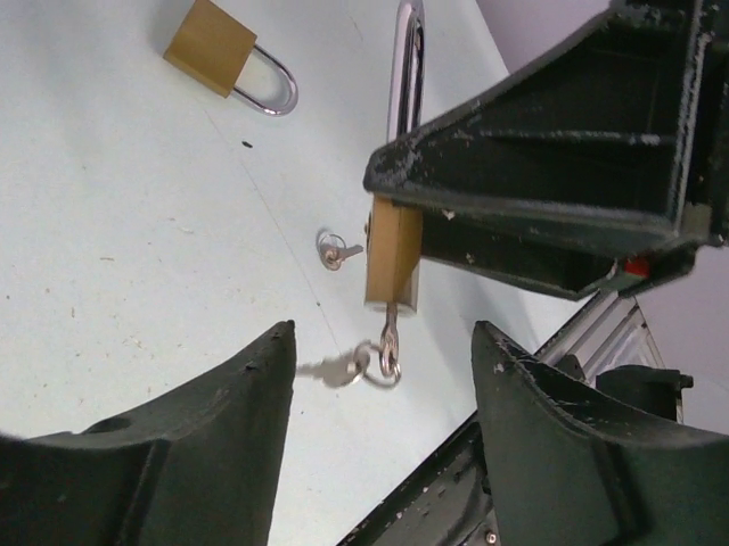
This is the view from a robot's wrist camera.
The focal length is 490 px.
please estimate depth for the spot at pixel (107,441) ~6.2 cm
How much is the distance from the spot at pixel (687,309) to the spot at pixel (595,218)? ~66.3 cm
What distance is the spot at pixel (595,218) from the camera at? ~11.8 cm
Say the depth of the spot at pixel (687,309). ~65.1 cm
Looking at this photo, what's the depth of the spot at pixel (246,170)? ~37.7 cm
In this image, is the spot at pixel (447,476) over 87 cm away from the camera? no
